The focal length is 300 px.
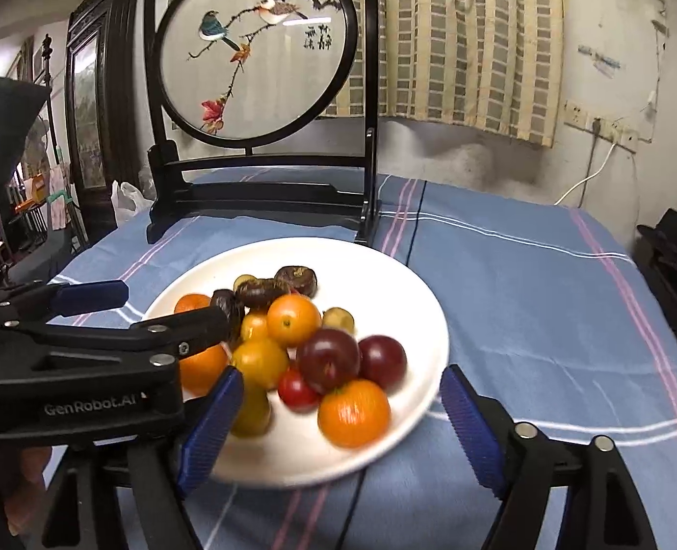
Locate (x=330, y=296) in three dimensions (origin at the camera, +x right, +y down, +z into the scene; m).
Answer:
(-0.008, 0.020, 0.289)

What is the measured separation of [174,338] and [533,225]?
0.522 meters

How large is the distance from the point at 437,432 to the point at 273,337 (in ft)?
0.422

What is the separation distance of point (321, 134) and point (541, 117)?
736 millimetres

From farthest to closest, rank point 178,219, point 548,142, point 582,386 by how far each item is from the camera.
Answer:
point 548,142 > point 178,219 > point 582,386

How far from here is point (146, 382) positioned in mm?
67

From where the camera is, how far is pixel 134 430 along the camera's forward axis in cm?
6.2

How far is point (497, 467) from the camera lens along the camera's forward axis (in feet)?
0.206

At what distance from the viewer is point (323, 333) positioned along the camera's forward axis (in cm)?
16.9

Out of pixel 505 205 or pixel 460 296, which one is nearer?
pixel 460 296

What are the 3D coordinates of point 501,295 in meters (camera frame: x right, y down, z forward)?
(0.178, 0.020, 0.296)

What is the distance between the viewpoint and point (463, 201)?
1.626 ft

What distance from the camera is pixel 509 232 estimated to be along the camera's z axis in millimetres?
411

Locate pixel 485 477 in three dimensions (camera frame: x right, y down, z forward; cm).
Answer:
(4.4, 6.0, 6.8)

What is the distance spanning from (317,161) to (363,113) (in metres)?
0.565

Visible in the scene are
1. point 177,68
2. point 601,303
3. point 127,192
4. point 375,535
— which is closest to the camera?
point 375,535

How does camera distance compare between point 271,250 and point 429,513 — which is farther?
point 271,250

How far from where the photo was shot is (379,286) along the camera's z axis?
28.3 cm

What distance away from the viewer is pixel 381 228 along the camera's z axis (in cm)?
42.0

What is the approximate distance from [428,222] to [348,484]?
370 millimetres

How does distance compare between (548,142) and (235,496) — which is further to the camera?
(548,142)

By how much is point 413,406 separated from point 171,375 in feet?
0.457

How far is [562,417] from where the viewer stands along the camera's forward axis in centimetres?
16.9
